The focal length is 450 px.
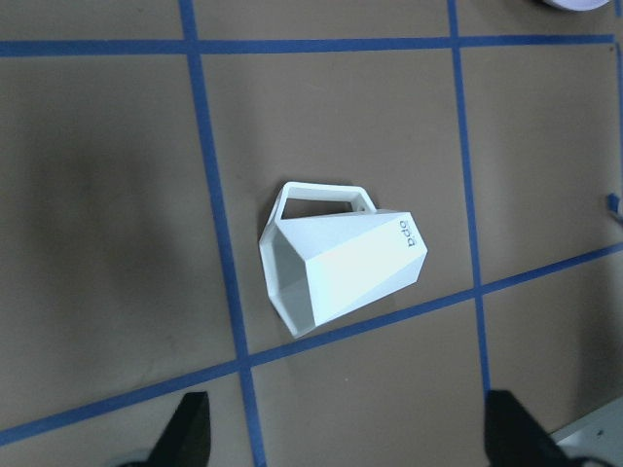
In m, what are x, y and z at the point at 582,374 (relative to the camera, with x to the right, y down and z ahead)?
(0.314, 0.166, 0.527)

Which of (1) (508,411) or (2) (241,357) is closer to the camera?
(1) (508,411)

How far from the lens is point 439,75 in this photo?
16.18 inches

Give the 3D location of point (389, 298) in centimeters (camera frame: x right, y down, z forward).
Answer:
(6.7, 5.9, 40.4)

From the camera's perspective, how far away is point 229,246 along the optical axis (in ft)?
1.113

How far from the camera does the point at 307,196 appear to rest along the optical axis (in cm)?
35.2

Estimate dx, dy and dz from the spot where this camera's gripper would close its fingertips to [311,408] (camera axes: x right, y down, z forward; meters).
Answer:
(-0.016, 0.089, 0.218)

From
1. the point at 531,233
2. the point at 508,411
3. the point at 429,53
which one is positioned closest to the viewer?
the point at 508,411

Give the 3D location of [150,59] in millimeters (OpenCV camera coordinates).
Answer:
(-113, -118, 308)

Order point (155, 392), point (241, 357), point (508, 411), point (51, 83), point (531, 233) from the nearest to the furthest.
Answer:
1. point (508, 411)
2. point (51, 83)
3. point (155, 392)
4. point (241, 357)
5. point (531, 233)

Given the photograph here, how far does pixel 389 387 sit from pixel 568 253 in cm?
26.3

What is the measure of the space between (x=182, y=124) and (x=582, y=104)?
1.417ft

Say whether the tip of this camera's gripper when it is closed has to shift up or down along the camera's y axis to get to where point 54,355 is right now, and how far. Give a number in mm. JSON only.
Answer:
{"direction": "down", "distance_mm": 22}

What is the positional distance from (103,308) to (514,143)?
0.403 m

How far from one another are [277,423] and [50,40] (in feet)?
1.050

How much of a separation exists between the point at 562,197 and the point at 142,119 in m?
0.431

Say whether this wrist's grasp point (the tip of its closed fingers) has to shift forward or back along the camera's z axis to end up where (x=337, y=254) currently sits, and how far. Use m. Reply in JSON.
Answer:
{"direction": "forward", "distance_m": 0.134}

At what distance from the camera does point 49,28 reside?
28.2 cm

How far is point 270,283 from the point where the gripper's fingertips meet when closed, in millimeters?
198

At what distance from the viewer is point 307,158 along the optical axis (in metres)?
0.361

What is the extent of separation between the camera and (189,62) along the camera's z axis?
319mm

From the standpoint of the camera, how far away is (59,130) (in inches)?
11.33

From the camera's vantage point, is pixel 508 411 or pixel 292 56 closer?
pixel 508 411

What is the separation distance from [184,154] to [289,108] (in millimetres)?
89

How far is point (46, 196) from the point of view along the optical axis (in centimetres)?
28.7

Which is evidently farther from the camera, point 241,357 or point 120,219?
point 241,357

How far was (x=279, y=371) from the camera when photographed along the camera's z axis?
1.195 feet
